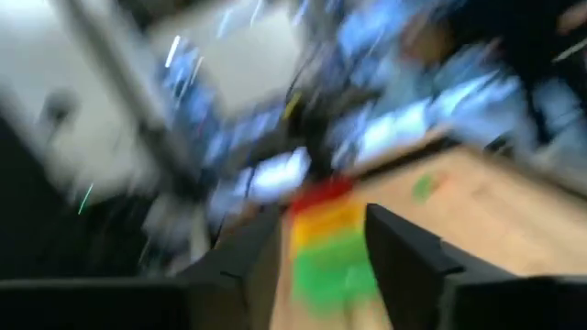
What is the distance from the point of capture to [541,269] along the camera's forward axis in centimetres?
38.0

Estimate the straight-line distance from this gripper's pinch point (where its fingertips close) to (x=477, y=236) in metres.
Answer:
0.461

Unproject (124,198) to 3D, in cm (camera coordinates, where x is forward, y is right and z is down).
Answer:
(82.8, -49.2, 9.5)

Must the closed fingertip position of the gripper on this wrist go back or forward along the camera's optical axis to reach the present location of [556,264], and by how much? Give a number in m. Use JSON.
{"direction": "forward", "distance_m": 0.271}

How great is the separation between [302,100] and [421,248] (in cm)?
58.2

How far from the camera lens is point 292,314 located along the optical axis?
0.472 m

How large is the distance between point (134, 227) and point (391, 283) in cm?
92.6

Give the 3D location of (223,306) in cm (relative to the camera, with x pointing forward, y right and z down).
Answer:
(4.8, -1.2, 2.3)

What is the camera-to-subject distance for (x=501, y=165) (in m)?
0.602

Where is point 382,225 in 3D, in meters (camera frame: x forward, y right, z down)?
(0.087, 0.025, 0.018)

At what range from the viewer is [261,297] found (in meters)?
0.074

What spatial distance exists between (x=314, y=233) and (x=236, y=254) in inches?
22.78

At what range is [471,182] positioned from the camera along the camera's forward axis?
589mm

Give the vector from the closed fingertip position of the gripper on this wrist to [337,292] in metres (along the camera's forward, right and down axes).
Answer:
(0.354, 0.049, 0.183)

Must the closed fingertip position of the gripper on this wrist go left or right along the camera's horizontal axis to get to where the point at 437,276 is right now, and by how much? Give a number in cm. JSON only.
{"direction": "right", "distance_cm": 1.8}

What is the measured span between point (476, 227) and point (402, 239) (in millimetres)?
494

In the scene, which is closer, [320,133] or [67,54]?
[320,133]

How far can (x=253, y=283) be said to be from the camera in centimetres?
6.6

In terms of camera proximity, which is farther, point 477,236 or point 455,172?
point 455,172

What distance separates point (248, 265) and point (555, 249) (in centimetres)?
49.9

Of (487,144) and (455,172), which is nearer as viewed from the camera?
(455,172)

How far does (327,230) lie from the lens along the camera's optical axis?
63.6 centimetres

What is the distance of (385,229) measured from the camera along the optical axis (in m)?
0.084

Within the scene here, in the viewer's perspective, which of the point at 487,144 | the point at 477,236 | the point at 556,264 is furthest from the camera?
the point at 487,144

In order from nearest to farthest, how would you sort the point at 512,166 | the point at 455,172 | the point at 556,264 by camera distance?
1. the point at 556,264
2. the point at 512,166
3. the point at 455,172

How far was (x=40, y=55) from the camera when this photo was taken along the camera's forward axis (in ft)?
3.266

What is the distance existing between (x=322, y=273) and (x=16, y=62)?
1.232 metres
